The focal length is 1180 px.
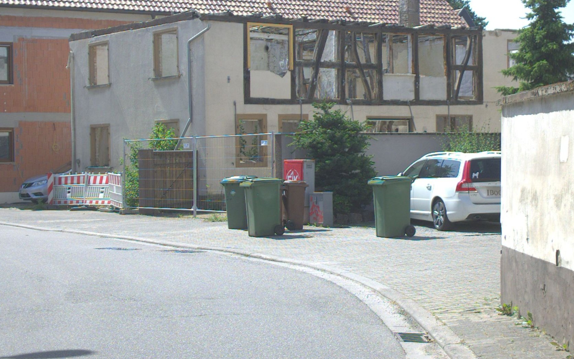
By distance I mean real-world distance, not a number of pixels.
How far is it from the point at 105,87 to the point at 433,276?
23.9 m

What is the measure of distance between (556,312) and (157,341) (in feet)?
10.3

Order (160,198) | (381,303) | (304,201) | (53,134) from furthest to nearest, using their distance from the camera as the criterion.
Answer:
(53,134) > (160,198) > (304,201) > (381,303)

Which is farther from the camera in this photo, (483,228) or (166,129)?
(166,129)

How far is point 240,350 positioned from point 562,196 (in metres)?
2.75

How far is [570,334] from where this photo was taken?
28.7 feet

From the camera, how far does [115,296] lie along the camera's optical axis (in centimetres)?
1250

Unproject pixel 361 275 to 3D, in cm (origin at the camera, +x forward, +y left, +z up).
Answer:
(1505, -94, -122)

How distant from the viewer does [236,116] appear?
106 ft

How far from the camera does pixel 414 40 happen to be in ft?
131

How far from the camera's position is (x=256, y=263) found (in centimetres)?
1704

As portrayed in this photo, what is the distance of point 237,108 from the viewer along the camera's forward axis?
32.2 meters

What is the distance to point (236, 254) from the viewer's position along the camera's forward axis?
1890 cm

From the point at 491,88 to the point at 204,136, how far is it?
1242 centimetres

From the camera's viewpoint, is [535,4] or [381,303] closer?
[381,303]

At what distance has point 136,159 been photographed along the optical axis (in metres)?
31.6

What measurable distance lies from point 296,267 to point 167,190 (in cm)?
1551

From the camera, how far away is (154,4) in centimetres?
4379

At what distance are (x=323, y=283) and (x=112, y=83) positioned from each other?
77.0 feet

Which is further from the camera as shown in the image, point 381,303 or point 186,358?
point 381,303

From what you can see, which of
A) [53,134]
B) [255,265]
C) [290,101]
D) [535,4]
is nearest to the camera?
[255,265]

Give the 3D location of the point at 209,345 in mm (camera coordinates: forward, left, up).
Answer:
(9429, 622, -1314)

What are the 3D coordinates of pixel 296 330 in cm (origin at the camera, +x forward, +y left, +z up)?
(1041, -9, -132)
